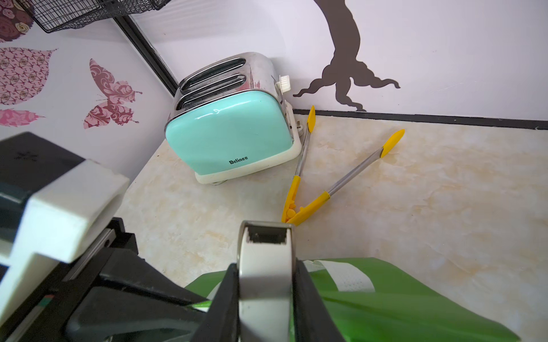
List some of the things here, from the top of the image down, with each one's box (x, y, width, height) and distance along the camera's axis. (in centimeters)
- turquoise toaster: [165, 52, 136, 132], 35.6 cm
- yellow metal tongs: [282, 106, 123, 120], 37.4 cm

